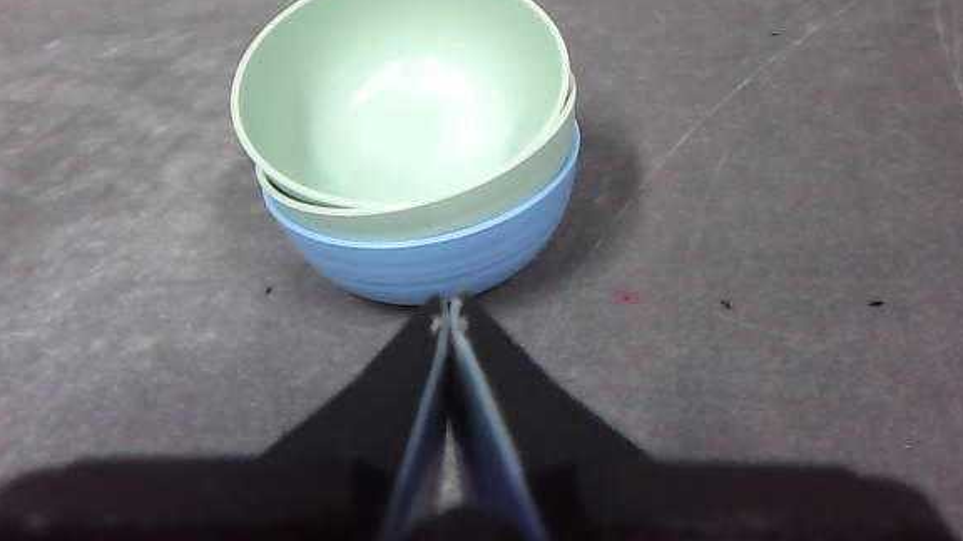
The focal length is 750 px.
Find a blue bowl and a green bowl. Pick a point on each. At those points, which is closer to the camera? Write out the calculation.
Blue bowl: pixel (465, 261), depth ~ 27.7 cm
Green bowl: pixel (407, 85), depth ~ 35.9 cm
Comparison: 27.7 < 35.9
Closer to the camera: blue bowl
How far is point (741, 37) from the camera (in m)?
0.48
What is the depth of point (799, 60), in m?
0.44
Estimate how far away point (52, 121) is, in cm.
53.9
